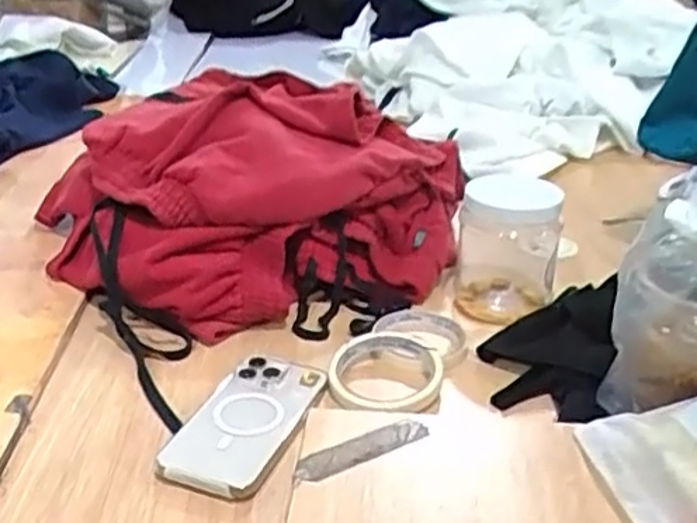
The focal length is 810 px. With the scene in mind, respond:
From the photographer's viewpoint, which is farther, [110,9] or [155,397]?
[110,9]

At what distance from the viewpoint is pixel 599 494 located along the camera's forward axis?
509mm

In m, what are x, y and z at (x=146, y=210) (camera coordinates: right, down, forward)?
(-0.192, -0.049, 0.766)

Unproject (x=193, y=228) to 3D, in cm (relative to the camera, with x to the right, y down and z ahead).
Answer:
(-14.5, -3.1, 75.3)

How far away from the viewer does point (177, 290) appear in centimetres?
73.1

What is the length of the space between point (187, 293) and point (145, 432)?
0.500 feet

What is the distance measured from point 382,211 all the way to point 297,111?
5.62 inches

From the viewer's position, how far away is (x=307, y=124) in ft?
2.79

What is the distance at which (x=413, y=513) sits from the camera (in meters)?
0.50

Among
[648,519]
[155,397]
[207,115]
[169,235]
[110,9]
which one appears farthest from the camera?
[110,9]

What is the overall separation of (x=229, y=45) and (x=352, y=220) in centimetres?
115.1

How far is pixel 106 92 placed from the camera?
134.8cm

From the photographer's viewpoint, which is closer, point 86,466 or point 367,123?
point 86,466

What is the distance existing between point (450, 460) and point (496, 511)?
0.05 metres

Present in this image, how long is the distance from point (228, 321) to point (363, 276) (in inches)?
5.90

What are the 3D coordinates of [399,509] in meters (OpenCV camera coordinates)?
(0.031, 0.153, 0.499)

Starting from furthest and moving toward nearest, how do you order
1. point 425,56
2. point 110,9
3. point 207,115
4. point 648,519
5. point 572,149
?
point 110,9 → point 425,56 → point 572,149 → point 207,115 → point 648,519

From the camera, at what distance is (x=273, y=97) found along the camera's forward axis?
34.67 inches

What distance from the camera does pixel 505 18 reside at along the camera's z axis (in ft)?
4.36

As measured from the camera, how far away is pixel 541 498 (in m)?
0.51

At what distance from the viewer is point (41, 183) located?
1.14m

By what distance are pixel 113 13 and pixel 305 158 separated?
1192mm
